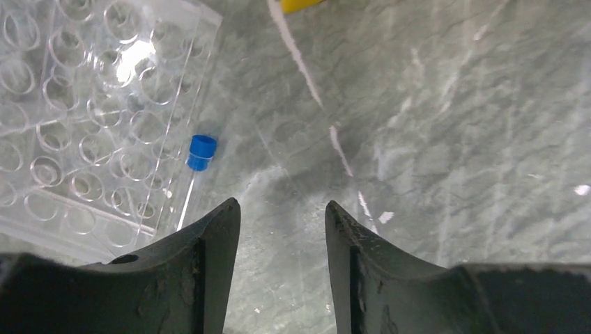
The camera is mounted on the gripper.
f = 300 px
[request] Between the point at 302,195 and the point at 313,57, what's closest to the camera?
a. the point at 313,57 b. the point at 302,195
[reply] a
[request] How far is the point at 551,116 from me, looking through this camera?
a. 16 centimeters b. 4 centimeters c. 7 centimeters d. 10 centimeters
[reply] a
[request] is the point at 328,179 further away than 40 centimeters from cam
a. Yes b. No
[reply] b
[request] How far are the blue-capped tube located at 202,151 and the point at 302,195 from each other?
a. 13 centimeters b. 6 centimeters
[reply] b
